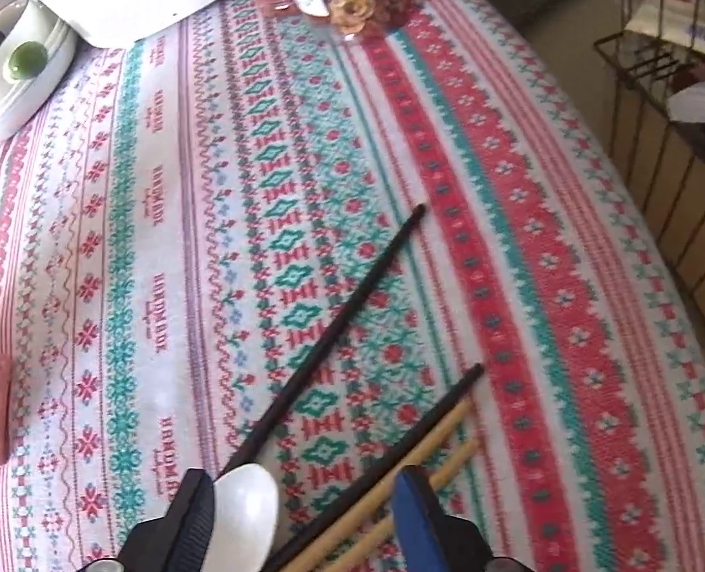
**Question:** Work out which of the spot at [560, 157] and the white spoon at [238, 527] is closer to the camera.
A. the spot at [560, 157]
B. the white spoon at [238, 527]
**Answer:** B

